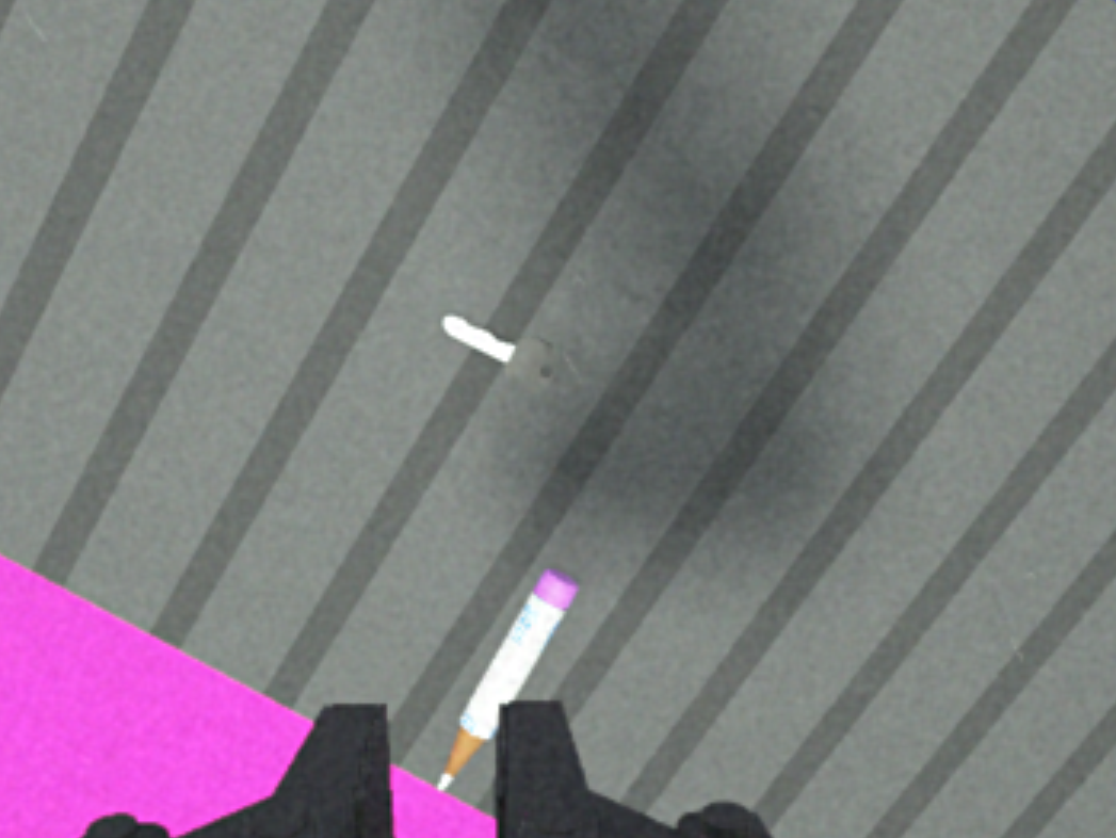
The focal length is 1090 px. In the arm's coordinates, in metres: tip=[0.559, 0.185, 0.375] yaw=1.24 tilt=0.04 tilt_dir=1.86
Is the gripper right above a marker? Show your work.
Marker: at (510, 666)
Spot straight below the gripper: (470, 400)
Error right in the image ~ 0.013 m
Error up in the image ~ -0.102 m
Image right, in the arm's axes = (cos(yaw), sin(yaw)) = (cos(1.24), sin(1.24)) = (0.325, 0.946)
Image up, in the arm's axes = (-sin(yaw), cos(yaw)) = (-0.946, 0.325)
Move = error right * image right + error up * image up = 0.013 * (0.325, 0.946) + (-0.102) * (-0.946, 0.325) = (0.101, -0.021) m
Goal = tip + move = (0.559, 0.185) + (0.101, -0.021) = (0.660, 0.164) m
Distance to move = sqrt(0.101**2 + (-0.021)**2) = 0.103 m
Lined up (within 0.02 m)? 0.103 >= 0.02, so no
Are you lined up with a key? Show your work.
Key: at (513, 356)
Spot straight below the gripper: (470, 400)
Error right in the image ~ 0.017 m
Error up in the image ~ 0.016 m
Image right, in the arm's axes = (cos(yaw), sin(yaw)) = (cos(1.24), sin(1.24)) = (0.325, 0.946)
Image up, in the arm's axes = (-sin(yaw), cos(yaw)) = (-0.946, 0.325)
Move = error right * image right + error up * image up = 0.017 * (0.325, 0.946) + 0.016 * (-0.946, 0.325) = (-0.010, 0.021) m
Goal = tip + move = (0.559, 0.185) + (-0.010, 0.021) = (0.549, 0.206) m
Distance to move = sqrt((-0.010)**2 + 0.021**2) = 0.023 m
Lined up (within 0.02 m)? 0.023 >= 0.02, so no
